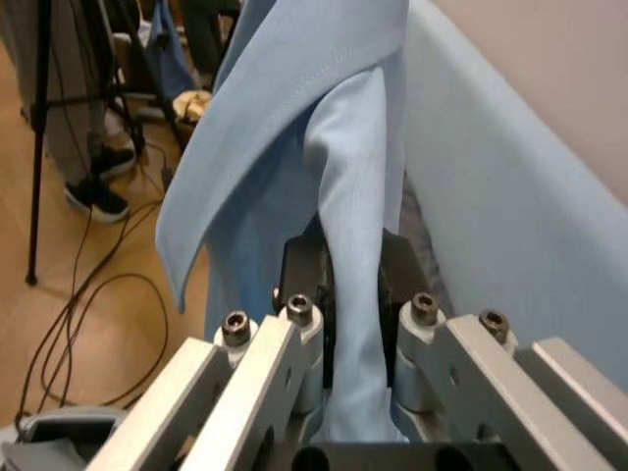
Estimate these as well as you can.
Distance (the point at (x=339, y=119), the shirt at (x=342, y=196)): 2 cm.
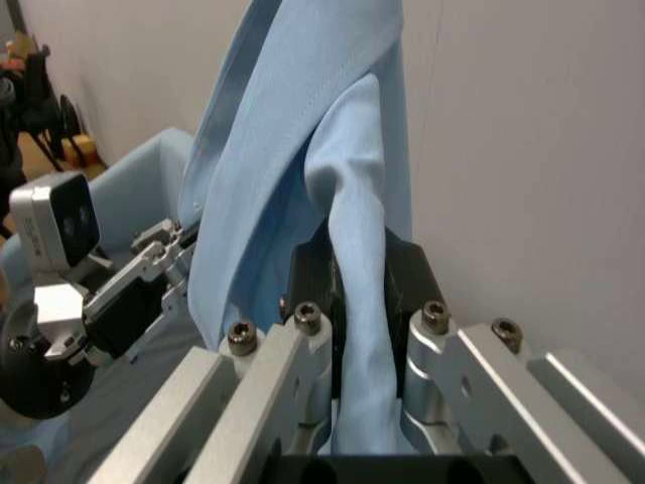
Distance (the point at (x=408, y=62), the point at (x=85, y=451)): 96 cm.
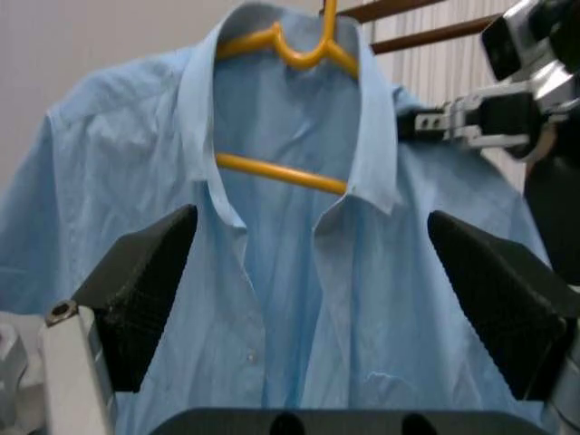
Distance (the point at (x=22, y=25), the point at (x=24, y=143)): 14 cm.
